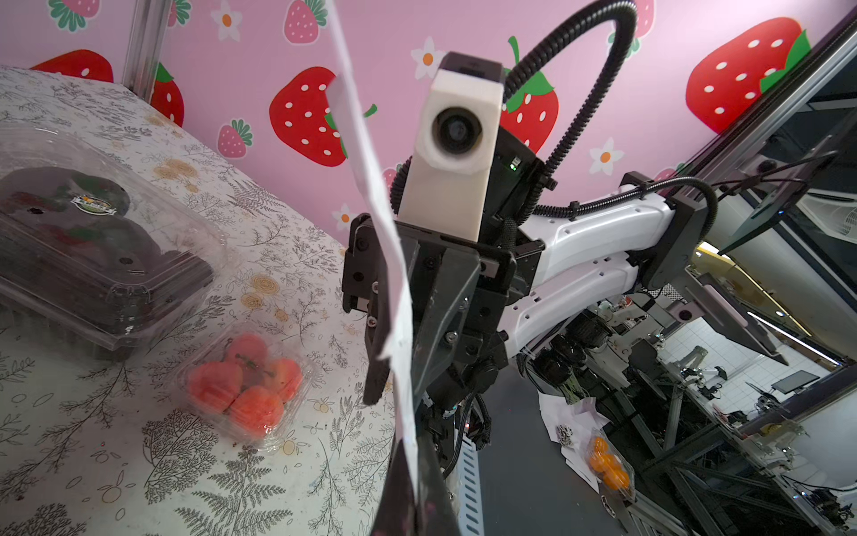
claw tip to the label @ x=96, y=207 distance: 324 millimeters
